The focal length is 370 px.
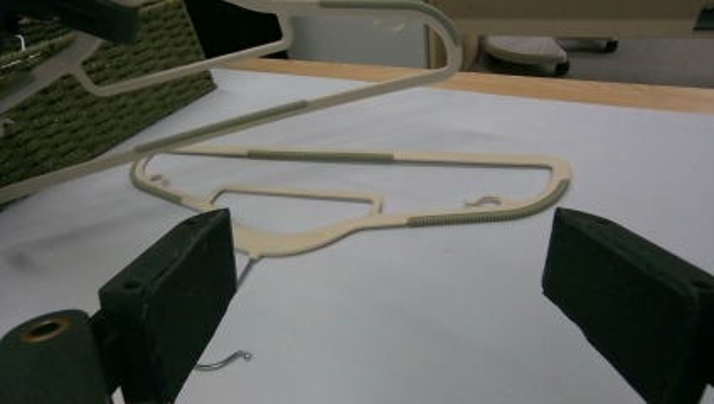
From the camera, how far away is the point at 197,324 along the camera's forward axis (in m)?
0.078

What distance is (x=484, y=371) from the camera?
176mm

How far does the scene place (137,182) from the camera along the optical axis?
0.354 meters

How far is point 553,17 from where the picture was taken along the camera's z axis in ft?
3.961

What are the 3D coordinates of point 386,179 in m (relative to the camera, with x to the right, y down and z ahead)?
(0.025, -0.018, 0.302)

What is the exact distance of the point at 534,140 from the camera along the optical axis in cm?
30.7

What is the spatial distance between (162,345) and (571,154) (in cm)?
30.8

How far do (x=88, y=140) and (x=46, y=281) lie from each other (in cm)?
19.5

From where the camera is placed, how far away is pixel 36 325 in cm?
6.2

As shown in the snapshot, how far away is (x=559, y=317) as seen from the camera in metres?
0.190

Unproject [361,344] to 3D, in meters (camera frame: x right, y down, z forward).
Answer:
(0.003, 0.077, 0.197)

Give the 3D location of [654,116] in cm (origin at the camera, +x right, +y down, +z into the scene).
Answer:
(25.0, -7.1, 30.4)

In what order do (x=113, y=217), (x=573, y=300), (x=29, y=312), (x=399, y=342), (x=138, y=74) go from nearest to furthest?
1. (x=573, y=300)
2. (x=399, y=342)
3. (x=29, y=312)
4. (x=113, y=217)
5. (x=138, y=74)

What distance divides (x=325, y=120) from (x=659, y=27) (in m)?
1.226

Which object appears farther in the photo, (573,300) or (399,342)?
(399,342)

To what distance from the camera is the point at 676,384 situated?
0.208 ft

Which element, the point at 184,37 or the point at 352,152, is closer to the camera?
the point at 352,152

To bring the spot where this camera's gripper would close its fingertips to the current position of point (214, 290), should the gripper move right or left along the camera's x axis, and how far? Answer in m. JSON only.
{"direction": "left", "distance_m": 0.042}

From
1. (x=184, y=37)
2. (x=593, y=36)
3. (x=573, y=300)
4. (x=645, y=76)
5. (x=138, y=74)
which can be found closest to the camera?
(x=573, y=300)

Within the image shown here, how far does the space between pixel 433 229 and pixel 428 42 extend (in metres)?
1.369

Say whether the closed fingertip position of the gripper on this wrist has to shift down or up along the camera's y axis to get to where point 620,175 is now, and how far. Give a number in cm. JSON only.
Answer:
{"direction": "up", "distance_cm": 2.5}

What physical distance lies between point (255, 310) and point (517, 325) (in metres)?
0.150

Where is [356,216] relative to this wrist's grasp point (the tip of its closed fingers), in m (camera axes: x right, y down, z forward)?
(-0.009, 0.005, 0.162)

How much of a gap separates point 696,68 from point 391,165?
190.2cm

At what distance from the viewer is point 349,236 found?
0.259m

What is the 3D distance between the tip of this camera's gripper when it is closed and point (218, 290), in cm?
5.1

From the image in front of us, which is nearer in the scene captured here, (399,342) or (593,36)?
(399,342)
